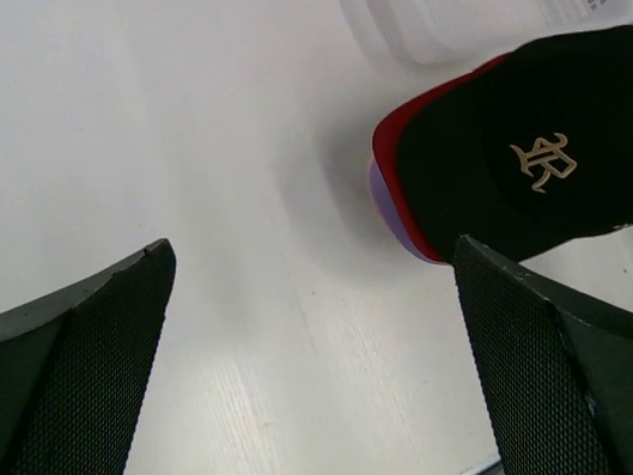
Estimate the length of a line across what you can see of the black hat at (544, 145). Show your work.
Physical size ≈ 16.5 cm
Edge pixels: (515, 52), (574, 237)
Size in pixels = √((574 − 515)² + (237 − 52)²) = 194 px
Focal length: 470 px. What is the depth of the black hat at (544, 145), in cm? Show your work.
Distance from the camera = focal length × physical size / size in pixels = 470 × 16.5 / 194 = 40.0 cm
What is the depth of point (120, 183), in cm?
47.9
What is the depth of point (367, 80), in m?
0.593
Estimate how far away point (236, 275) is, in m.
0.484
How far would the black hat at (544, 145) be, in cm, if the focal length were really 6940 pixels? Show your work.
Distance from the camera = focal length × physical size / size in pixels = 6940 × 16.5 / 194 = 590.3 cm
